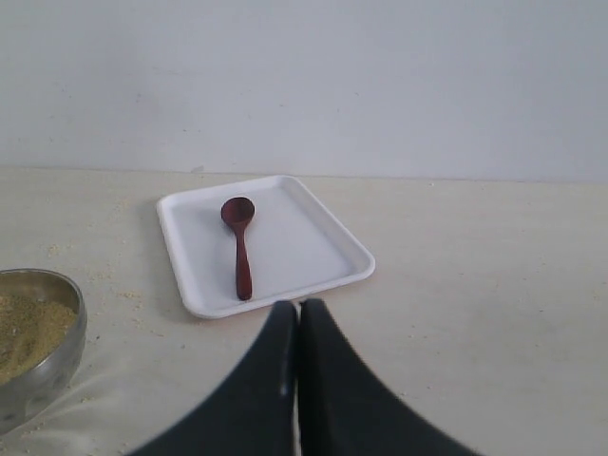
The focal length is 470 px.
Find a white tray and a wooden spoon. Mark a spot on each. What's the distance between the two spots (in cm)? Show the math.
White tray: at (308, 243), depth ≈ 53.4 cm
Wooden spoon: at (239, 248), depth ≈ 51.2 cm
Offset across the image ≈ 7.5 cm
Depth offset = 53.4 − 51.2 = 2.2 cm
Distance = √(offset across the image² + depth offset²) = √(7.5² + 2.2²) = 7.8 cm
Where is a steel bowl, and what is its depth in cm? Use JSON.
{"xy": [53, 371], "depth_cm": 30.5}
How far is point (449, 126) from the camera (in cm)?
64.3
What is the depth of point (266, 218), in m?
0.586
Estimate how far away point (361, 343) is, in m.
0.399
